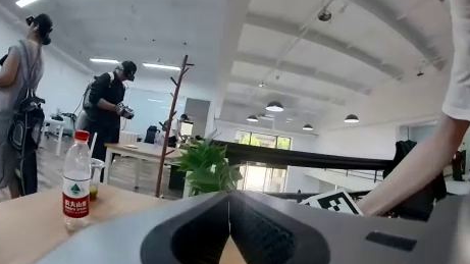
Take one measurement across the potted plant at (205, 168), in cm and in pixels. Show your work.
True span ≈ 12.6 cm
Endpoints: (186, 178), (225, 159)
Span in pixels = √((225 - 186)² + (178 - 159)²) = 43 px
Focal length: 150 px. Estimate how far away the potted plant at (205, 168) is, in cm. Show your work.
Distance from the camera = focal length × true span / span in pixels = 150 × 12.6 / 43 = 44.0 cm
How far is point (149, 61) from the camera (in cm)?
542.0
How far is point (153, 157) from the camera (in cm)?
145.0
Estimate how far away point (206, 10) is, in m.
3.133
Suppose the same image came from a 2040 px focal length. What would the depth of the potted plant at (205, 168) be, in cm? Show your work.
Distance from the camera = focal length × true span / span in pixels = 2040 × 12.6 / 43 = 597.8 cm
